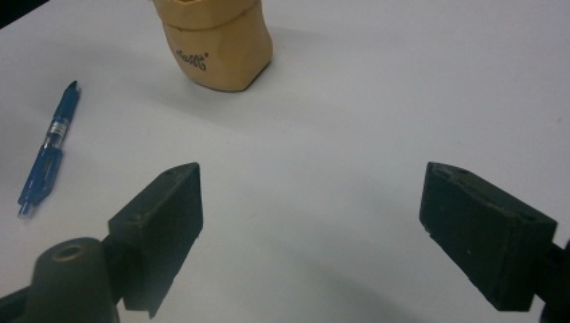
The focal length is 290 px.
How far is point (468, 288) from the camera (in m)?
0.132
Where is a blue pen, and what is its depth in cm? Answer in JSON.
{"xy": [41, 181], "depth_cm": 21.3}
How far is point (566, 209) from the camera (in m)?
0.145
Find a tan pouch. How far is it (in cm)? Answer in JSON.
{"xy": [218, 38], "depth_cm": 20.1}
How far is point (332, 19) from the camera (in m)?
0.279
